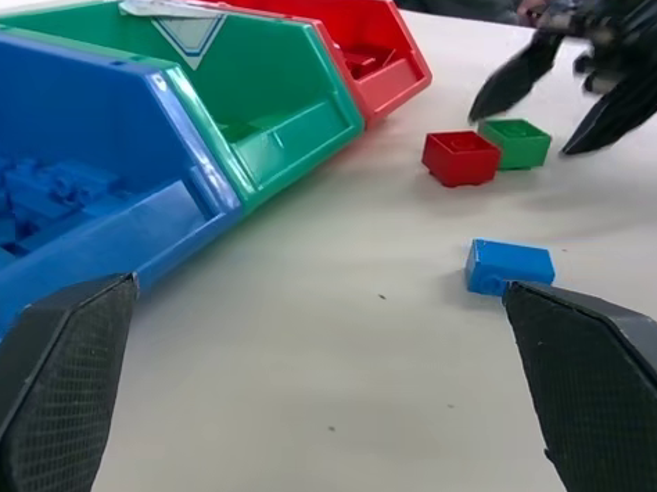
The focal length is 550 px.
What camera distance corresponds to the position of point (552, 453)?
87mm

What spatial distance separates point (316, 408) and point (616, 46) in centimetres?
25.9

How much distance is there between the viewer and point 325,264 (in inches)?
9.63

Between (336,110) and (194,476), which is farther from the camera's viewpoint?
(336,110)

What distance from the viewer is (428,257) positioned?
25.5 centimetres

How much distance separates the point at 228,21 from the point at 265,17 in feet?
0.085

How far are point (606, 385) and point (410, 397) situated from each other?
0.363 ft

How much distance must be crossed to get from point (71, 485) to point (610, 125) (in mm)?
326

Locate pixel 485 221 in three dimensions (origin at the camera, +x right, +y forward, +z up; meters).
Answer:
(0.080, 0.286, 0.013)

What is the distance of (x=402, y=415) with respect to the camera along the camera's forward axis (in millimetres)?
173

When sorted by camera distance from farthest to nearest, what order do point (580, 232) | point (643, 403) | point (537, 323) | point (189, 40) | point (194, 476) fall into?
point (189, 40), point (580, 232), point (194, 476), point (537, 323), point (643, 403)

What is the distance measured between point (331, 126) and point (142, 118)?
0.379ft

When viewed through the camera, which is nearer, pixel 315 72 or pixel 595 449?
pixel 595 449

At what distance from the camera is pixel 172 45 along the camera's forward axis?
33.8 centimetres

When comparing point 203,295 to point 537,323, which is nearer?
point 537,323

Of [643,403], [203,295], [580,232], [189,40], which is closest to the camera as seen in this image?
[643,403]

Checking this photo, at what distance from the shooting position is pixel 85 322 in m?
0.074

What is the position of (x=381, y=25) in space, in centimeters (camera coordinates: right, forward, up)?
(3.9, 41.1, 16.3)

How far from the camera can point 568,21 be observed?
32.9cm

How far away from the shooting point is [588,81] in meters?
0.333

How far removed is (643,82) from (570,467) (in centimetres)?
28.6

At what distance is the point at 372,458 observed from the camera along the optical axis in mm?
158

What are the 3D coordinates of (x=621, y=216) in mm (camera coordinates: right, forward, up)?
(151, 294, 15)
